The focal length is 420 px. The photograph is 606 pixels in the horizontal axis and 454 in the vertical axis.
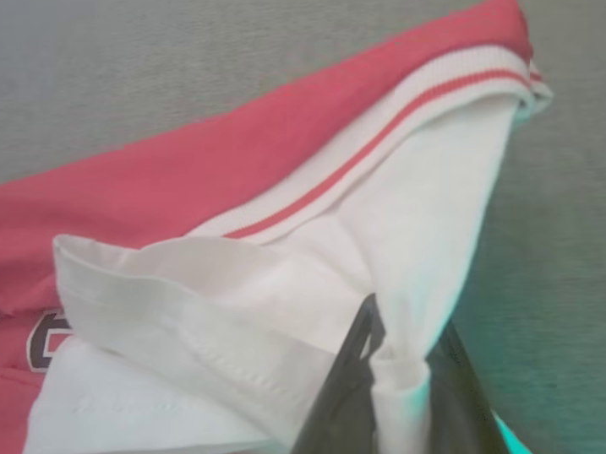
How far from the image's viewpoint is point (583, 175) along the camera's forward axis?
0.149 meters

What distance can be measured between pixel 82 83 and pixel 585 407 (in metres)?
0.297

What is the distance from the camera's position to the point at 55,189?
0.670 feet

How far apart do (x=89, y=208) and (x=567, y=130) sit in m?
0.201

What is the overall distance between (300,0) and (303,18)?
0.019m

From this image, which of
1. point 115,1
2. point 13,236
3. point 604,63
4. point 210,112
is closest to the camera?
point 604,63

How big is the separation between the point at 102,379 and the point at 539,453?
0.135 meters

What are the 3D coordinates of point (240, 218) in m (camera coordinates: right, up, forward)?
(-0.022, 0.003, 0.159)

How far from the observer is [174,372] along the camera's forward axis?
4.63 inches

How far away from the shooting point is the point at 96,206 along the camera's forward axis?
0.191 meters

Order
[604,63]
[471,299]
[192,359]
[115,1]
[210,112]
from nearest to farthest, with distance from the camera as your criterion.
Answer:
[192,359], [471,299], [604,63], [210,112], [115,1]

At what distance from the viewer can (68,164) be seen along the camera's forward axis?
237mm

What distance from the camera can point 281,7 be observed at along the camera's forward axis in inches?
10.04

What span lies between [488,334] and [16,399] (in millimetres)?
176

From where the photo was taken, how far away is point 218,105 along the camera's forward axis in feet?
0.738

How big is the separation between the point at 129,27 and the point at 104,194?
146 millimetres

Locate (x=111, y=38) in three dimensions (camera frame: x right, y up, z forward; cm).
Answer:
(-11.2, 11.2, 28.9)

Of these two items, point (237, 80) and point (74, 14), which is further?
point (74, 14)

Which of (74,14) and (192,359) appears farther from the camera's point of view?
(74,14)

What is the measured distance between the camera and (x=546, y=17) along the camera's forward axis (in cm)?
19.6

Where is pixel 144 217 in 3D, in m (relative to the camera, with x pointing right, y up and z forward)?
(-0.061, 0.003, 0.181)

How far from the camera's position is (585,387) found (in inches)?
4.60

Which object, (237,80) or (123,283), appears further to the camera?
(237,80)
